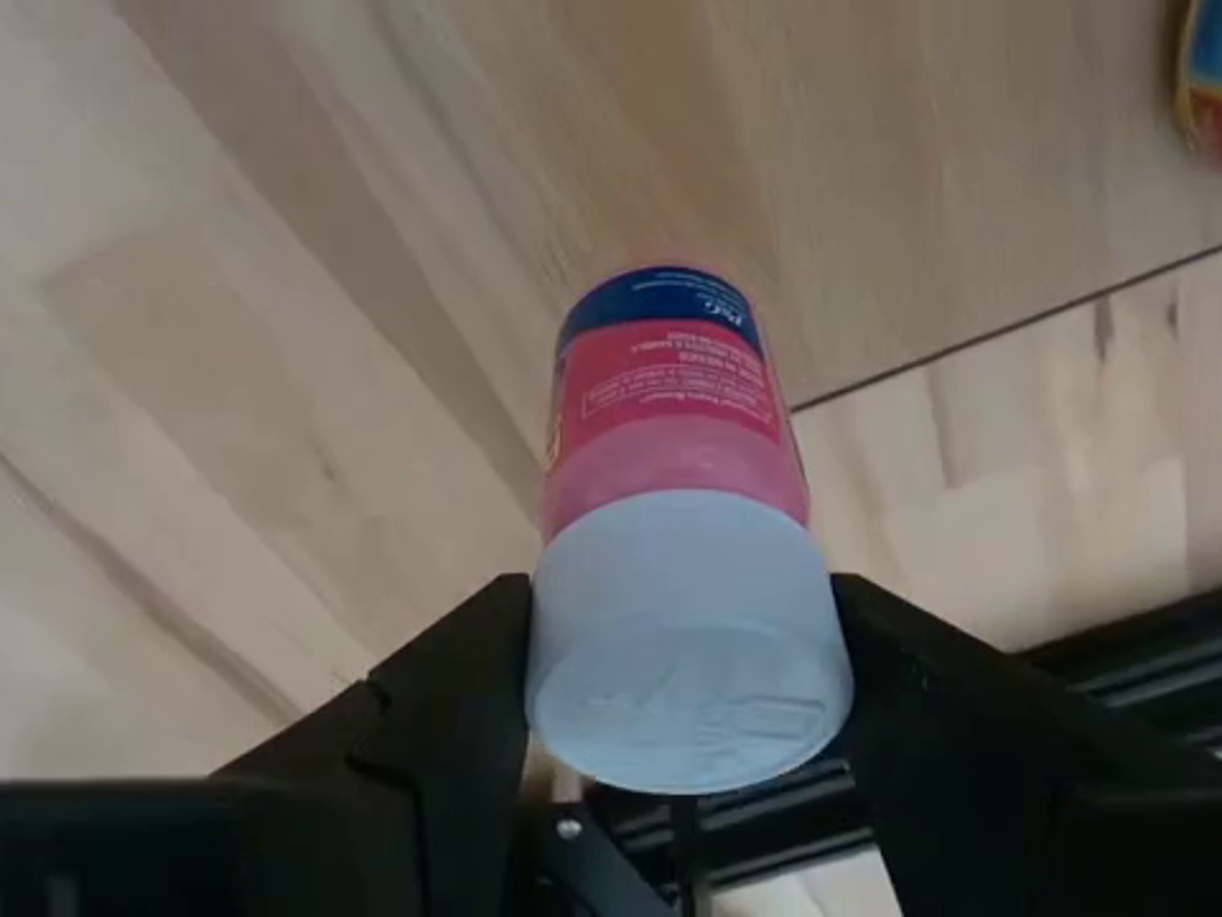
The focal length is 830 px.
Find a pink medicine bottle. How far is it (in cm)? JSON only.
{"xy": [686, 678], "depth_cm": 8.9}
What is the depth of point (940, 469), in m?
0.253
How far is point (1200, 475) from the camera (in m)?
0.257
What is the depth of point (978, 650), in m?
0.082
